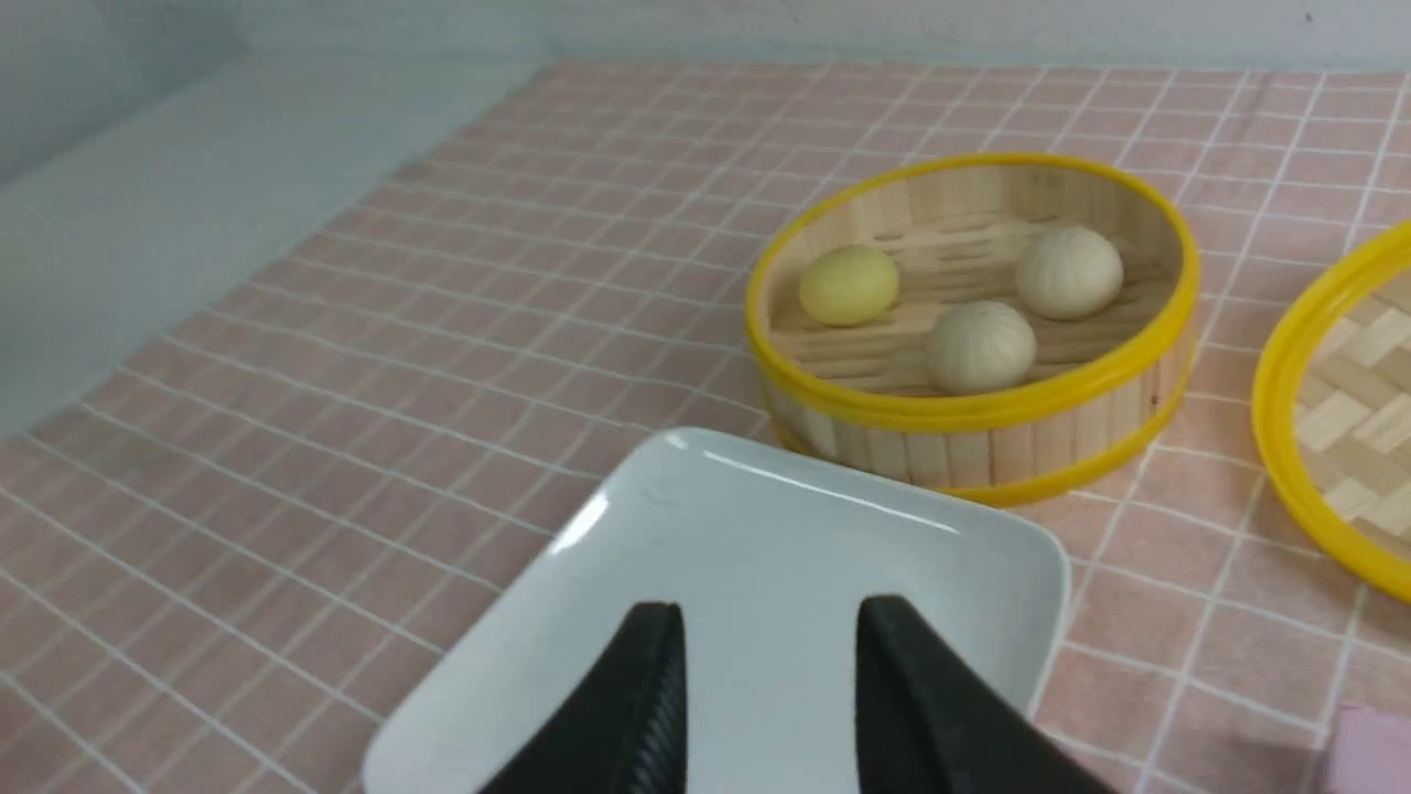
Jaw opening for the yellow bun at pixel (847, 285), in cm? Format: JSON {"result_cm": 5}
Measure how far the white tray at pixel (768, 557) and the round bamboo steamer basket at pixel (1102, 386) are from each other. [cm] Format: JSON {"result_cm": 17}
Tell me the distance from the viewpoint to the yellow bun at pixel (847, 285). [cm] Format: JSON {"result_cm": 55}
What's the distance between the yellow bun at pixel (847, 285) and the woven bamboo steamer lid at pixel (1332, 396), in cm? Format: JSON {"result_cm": 24}
